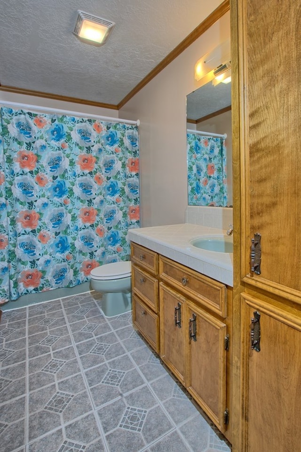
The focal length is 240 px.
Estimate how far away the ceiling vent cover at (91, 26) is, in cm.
173.4
